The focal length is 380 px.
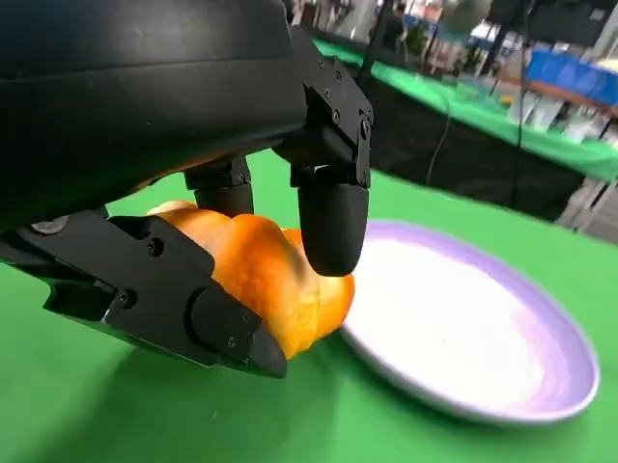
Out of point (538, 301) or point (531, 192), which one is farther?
point (531, 192)

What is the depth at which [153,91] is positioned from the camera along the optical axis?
6.1 cm

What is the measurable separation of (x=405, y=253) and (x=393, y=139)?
2.279 ft

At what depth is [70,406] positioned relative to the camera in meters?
0.158

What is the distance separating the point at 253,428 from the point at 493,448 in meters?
0.127

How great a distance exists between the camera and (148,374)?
181 mm

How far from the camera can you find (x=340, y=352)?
0.227 m

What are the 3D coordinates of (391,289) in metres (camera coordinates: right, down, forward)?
(0.060, 0.044, 0.295)

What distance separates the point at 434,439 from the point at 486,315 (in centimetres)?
13.6

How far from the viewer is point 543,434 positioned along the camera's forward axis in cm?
21.5

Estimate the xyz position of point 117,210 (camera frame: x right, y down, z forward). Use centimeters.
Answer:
(-15.2, -1.7, 29.2)

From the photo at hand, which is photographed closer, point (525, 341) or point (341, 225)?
point (341, 225)

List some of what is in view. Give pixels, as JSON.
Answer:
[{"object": "bread", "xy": [262, 271]}]

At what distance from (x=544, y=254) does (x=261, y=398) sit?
1.351 ft

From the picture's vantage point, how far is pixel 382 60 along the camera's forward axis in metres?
1.119

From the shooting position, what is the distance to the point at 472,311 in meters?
0.300

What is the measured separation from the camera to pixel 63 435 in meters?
0.148

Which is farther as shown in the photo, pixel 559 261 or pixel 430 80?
pixel 430 80
